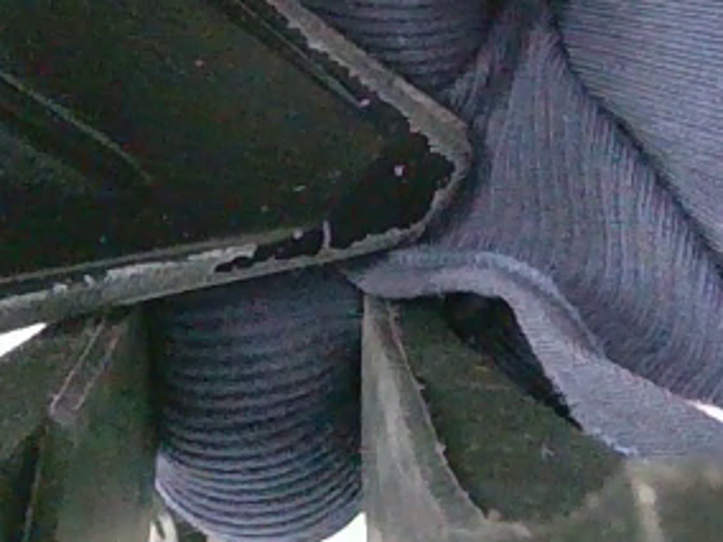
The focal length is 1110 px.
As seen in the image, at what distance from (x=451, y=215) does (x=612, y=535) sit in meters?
0.082

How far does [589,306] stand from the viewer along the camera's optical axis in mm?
110

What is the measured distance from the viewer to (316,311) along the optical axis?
123 millimetres

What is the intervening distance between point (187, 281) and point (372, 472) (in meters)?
0.026

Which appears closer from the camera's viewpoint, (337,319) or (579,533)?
(579,533)

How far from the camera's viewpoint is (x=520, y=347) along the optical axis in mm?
114

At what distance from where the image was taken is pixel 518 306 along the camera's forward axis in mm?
107

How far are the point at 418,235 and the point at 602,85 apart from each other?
0.083ft

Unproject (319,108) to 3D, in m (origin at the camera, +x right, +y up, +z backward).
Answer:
(-0.004, 0.016, -0.108)

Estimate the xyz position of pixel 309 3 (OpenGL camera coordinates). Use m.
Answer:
(-0.005, 0.027, -0.109)

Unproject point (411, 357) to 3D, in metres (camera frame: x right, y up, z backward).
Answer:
(0.004, -0.008, -0.104)

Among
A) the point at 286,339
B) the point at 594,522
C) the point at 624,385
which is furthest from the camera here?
the point at 286,339

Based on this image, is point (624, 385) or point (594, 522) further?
point (624, 385)

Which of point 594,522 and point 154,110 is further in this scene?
point 154,110

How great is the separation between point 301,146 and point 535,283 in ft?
0.087

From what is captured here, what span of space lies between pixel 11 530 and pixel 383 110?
0.189ft

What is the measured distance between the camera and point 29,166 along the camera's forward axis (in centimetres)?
9.8

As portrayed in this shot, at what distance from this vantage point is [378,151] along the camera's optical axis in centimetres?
11.3

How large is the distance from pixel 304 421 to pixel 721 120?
5.7cm

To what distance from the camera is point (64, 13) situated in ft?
0.305

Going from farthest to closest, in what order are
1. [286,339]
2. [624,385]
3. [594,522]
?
1. [286,339]
2. [624,385]
3. [594,522]

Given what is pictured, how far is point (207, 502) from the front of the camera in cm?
13.6

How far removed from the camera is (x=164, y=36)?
0.322ft
